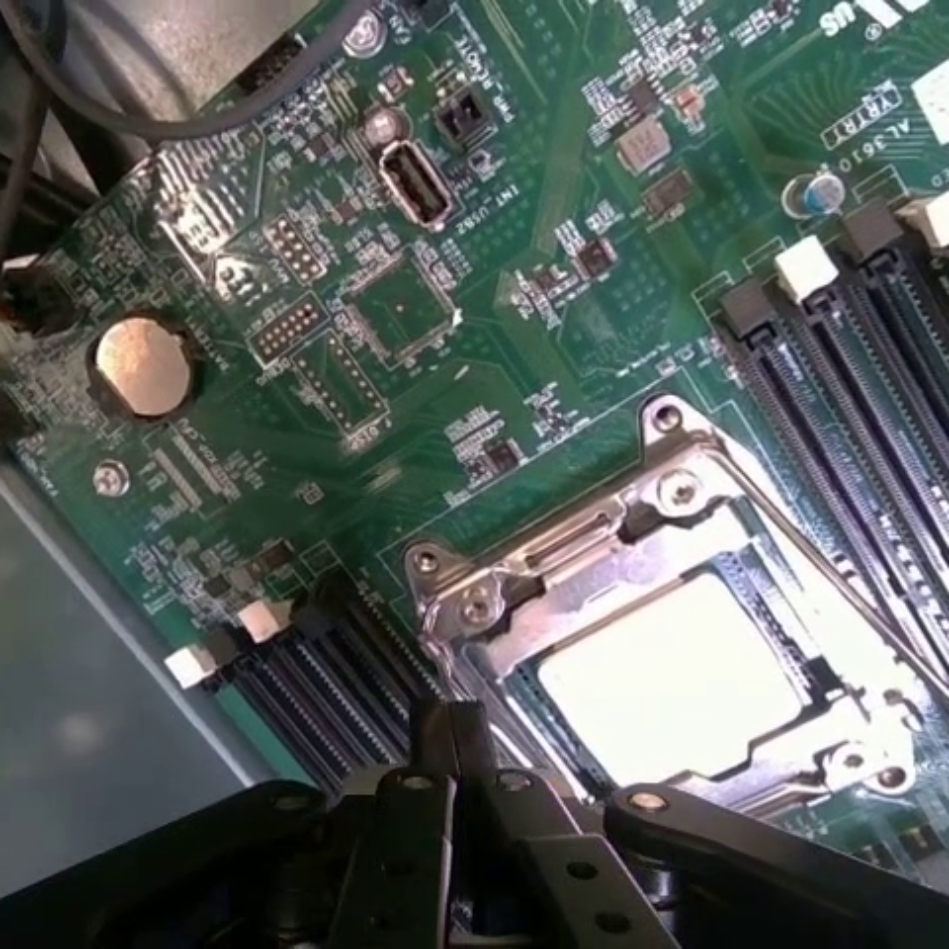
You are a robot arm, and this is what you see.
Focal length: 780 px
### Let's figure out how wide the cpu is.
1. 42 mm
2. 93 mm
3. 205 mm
1

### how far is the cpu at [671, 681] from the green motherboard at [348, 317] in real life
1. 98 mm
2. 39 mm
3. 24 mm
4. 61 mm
1

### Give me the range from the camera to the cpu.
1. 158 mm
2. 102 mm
1

